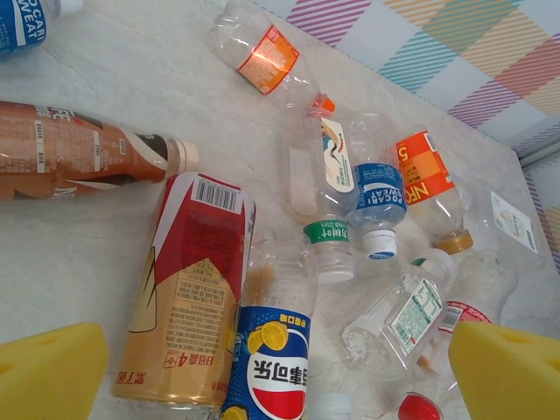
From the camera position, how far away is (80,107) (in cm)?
27.3

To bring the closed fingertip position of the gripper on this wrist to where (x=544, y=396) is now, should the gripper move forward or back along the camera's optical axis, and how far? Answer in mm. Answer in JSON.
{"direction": "back", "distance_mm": 30}

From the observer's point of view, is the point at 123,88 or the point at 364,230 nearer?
the point at 123,88

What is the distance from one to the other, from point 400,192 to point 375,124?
8.8cm

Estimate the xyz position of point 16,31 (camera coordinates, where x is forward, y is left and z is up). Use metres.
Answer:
(0.232, 0.177, 0.123)

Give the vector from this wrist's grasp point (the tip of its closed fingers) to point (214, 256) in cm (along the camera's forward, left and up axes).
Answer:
(11.7, 3.8, 0.7)

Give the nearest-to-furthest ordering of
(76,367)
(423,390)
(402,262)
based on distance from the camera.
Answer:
1. (76,367)
2. (423,390)
3. (402,262)

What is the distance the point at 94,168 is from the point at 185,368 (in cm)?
13.4

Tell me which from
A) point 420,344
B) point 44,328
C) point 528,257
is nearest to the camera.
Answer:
point 44,328

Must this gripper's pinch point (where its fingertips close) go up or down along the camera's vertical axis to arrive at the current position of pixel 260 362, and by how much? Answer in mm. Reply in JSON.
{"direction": "down", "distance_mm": 57}

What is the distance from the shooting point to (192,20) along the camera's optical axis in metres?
0.376

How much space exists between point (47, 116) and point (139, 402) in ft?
0.552

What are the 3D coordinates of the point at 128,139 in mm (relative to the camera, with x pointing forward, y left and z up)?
(236, 101, 49)

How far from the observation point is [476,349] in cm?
8.3

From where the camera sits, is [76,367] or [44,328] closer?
[76,367]

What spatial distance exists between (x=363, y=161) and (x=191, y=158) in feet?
0.611

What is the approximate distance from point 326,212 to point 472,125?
0.524m

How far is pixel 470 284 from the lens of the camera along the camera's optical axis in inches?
14.97

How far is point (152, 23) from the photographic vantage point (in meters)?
0.346

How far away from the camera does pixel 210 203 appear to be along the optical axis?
0.223 meters

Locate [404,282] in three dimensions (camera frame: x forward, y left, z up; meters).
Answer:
(0.306, -0.116, -0.064)

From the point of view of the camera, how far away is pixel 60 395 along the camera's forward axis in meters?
0.075

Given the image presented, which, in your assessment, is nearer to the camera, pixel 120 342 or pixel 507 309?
pixel 120 342

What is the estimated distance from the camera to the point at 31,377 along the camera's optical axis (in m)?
0.066

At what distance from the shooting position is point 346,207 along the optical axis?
1.011ft

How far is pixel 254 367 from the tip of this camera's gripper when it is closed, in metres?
0.130

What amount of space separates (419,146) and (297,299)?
26.5cm
